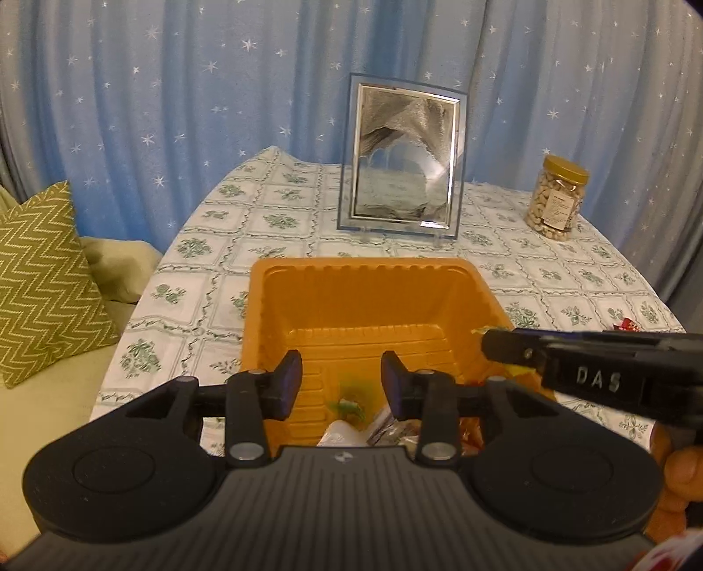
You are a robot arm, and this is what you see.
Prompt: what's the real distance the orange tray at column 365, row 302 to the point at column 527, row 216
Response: 44.0 centimeters

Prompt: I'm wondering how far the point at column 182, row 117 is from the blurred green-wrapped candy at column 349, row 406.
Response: 72.0 centimeters

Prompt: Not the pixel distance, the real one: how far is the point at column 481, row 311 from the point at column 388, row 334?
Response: 9.2 centimeters

